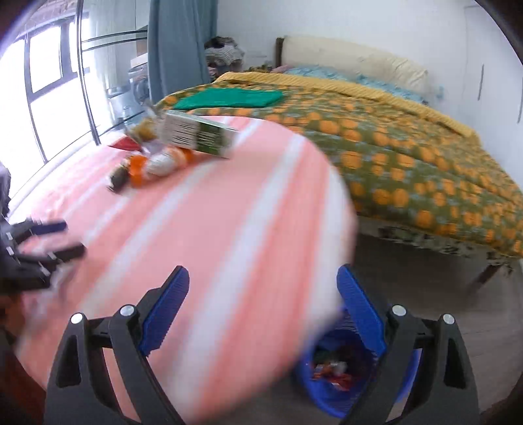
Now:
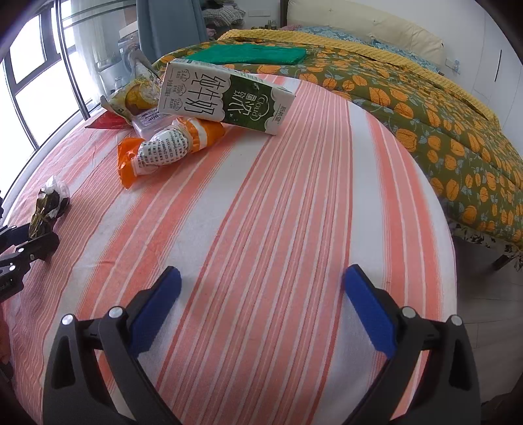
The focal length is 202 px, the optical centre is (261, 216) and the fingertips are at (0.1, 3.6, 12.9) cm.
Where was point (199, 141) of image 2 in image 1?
[180, 161]
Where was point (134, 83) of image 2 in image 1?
[146, 121]
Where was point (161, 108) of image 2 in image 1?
[161, 140]
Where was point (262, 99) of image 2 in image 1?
[218, 136]
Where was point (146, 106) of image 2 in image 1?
[153, 137]
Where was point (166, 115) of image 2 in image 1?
[163, 144]
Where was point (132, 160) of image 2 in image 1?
[140, 170]
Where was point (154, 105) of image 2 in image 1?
[157, 137]
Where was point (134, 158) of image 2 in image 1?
[141, 168]
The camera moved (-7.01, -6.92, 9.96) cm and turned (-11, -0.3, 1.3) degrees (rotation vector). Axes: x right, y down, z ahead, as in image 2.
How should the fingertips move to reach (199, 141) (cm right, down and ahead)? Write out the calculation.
In image 1: (180, 161)
Lens distortion: too large to triangulate
Depth ~ 15.5 cm
Right of the camera ~ -5.3 cm
Down from the camera ~ -6.3 cm
From the fingertips = (right, down, depth) - fingertips = (-5.3, -6.3, 15.5) - (0.1, 3.6, 12.9) = (-5.4, -9.9, 2.6) cm
If I closed now, would that point be between the fingertips? no
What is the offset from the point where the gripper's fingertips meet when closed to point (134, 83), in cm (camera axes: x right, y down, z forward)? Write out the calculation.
In image 1: (146, 121)
Lens distortion: too large to triangulate
Depth ~ 15.2 cm
Right of the camera ~ -14.1 cm
Down from the camera ~ -14.7 cm
From the fingertips = (right, down, depth) - fingertips = (-14.1, -14.7, 15.2) - (0.1, 3.6, 12.9) = (-14.2, -18.3, 2.3) cm
If I closed now, would that point be between the fingertips? no
